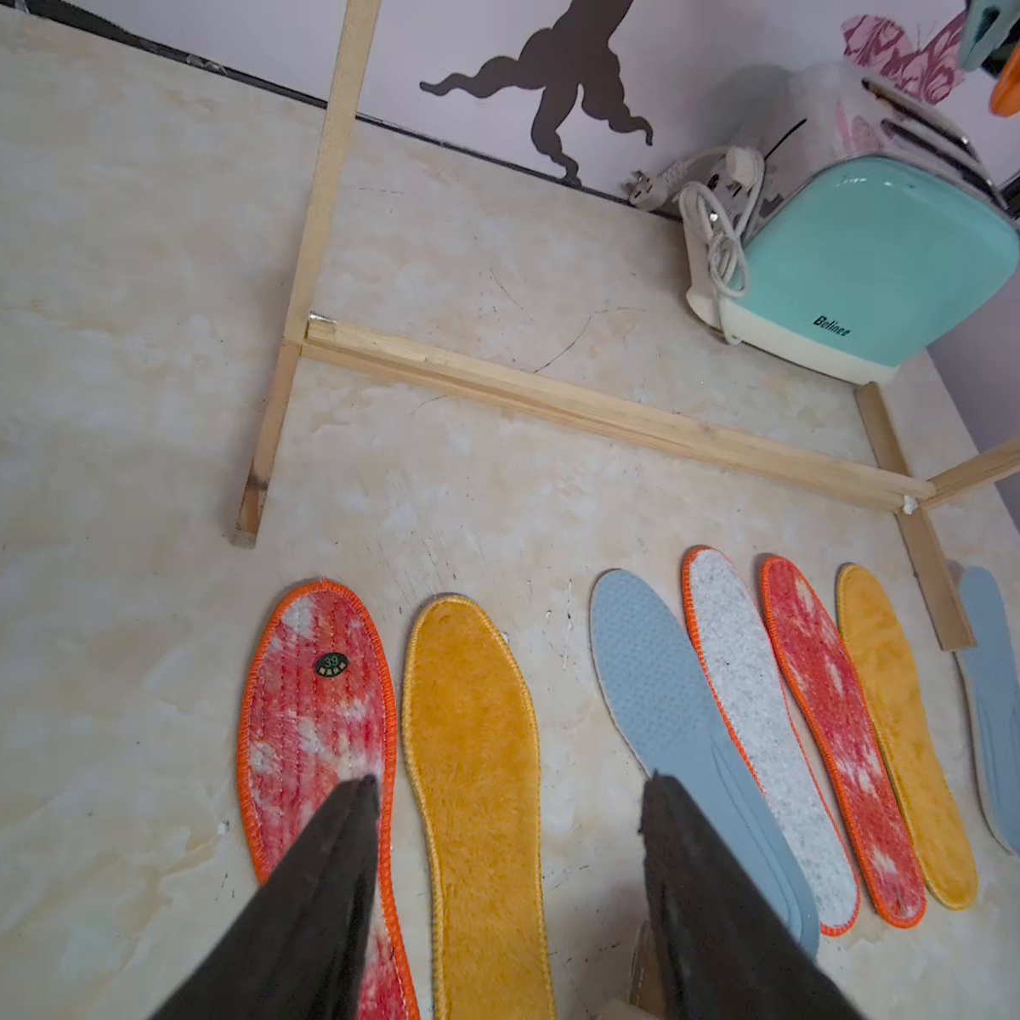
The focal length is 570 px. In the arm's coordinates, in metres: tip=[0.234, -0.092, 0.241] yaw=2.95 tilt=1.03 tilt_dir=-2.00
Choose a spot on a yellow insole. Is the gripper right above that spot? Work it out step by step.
Yellow insole: at (467, 706)
Going straight down, the gripper lands at: (332, 825)
Offset right in the picture ≈ 0.069 m
Offset up in the picture ≈ 0.056 m
Picture right, in the arm's axes = (cos(yaw), sin(yaw)) = (cos(2.95), sin(2.95)) = (-0.982, 0.190)
Picture up, in the arm's axes = (-sin(yaw), cos(yaw)) = (-0.190, -0.982)
Move = offset right · picture right + offset up · picture up = 0.069 · (-0.982, 0.190) + 0.056 · (-0.190, -0.982) = (-0.078, -0.042) m
New position = tip + move = (0.234, -0.092) + (-0.078, -0.042) = (0.156, -0.134) m
Length of the move = √((-0.078)² + (-0.042)²) = 0.089 m
Lined up (within 0.02 m)? 0.089 ≥ 0.02, so no
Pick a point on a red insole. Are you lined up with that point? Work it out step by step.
Red insole: at (813, 660)
Going straight down, the gripper lands at: (332, 825)
Offset right in the picture ≈ 0.351 m
Offset up in the picture ≈ 0.105 m
Picture right, in the arm's axes = (cos(yaw), sin(yaw)) = (cos(2.95), sin(2.95)) = (-0.982, 0.190)
Picture up, in the arm's axes = (-sin(yaw), cos(yaw)) = (-0.190, -0.982)
Move = offset right · picture right + offset up · picture up = 0.351 · (-0.982, 0.190) + 0.105 · (-0.190, -0.982) = (-0.365, -0.036) m
New position = tip + move = (0.234, -0.092) + (-0.365, -0.036) = (-0.131, -0.128) m
Length of the move = √((-0.365)² + (-0.036)²) = 0.367 m
Lined up (within 0.02 m)? 0.367 ≥ 0.02, so no
